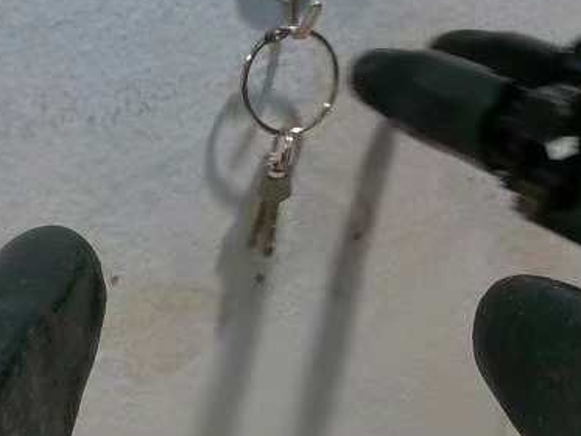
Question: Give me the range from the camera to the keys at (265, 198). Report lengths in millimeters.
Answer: The keys at (265, 198) sits about 274 mm away.

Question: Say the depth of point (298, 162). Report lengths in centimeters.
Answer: It's about 27.8 cm away.

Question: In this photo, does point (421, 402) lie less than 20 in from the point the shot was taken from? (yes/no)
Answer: Yes.

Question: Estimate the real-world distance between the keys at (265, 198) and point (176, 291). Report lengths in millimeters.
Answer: approx 55 mm

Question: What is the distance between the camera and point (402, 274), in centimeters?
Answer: It's roughly 33.2 cm from the lens.

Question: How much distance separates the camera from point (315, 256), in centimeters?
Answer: 30.1 cm from the camera.

